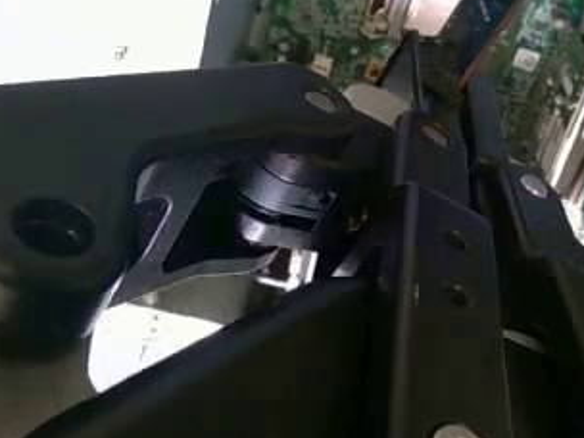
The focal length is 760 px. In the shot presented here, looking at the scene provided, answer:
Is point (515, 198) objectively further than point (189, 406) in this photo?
Yes

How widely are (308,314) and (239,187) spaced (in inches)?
1.14

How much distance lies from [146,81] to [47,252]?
3.0 cm

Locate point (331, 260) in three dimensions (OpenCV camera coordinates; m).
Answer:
(0.006, 0.006, 0.113)

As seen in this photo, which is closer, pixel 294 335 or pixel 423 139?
pixel 294 335

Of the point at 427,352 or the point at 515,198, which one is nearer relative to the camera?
the point at 427,352

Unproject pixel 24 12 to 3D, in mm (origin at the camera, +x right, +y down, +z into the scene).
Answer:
(-95, -75, 283)

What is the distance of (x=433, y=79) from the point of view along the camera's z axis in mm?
142

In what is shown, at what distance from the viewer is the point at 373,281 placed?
0.091 m

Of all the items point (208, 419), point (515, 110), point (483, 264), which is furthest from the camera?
point (515, 110)

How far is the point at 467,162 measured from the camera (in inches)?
4.69

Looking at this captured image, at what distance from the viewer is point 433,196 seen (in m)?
0.099

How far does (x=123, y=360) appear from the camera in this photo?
352 millimetres

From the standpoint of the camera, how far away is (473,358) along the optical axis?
7.6 centimetres

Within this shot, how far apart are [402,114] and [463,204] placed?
0.082 feet

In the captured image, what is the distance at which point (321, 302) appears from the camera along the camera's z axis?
8.6cm

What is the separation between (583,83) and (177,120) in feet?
0.978

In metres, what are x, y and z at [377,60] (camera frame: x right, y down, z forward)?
(0.048, -0.089, 0.419)

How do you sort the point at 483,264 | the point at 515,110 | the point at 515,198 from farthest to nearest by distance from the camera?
the point at 515,110 > the point at 515,198 > the point at 483,264

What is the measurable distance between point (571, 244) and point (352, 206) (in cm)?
3.3

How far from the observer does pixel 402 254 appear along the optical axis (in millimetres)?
87

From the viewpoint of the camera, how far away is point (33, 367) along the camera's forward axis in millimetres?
73
